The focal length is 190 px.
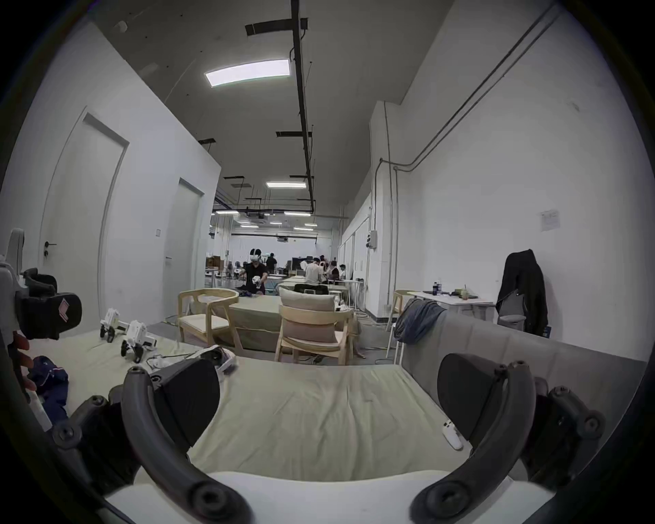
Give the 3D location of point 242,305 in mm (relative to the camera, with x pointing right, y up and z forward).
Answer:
(-974, -491, 2061)

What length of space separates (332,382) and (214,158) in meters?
8.831

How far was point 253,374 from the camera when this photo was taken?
76.1 centimetres

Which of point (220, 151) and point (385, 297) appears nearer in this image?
point (385, 297)

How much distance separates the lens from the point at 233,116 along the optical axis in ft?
13.893

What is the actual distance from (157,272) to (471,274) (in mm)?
4202

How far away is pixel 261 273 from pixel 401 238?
2.730 meters

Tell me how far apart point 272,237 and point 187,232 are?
16.205 feet

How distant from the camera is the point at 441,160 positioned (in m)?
2.525

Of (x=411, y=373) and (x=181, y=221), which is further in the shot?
(x=181, y=221)

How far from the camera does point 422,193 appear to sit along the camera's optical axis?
127.65 inches

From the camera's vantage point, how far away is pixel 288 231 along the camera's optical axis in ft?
25.821

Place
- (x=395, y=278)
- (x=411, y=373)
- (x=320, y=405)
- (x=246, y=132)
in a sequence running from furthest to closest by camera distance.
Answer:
(x=246, y=132) → (x=395, y=278) → (x=411, y=373) → (x=320, y=405)

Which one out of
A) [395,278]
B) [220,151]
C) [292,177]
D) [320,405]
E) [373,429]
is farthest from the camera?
[292,177]

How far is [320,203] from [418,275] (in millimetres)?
6423

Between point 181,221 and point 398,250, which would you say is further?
point 398,250

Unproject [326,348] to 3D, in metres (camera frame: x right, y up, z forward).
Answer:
(-0.007, -0.621, 1.312)

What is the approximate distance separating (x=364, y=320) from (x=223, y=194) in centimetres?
902.2

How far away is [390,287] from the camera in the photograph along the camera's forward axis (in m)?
3.624

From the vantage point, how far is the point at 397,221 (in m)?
3.650

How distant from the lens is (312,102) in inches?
158.47

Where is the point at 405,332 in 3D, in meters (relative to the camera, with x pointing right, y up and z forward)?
(0.354, -0.314, 0.799)

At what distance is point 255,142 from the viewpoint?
5.738 meters
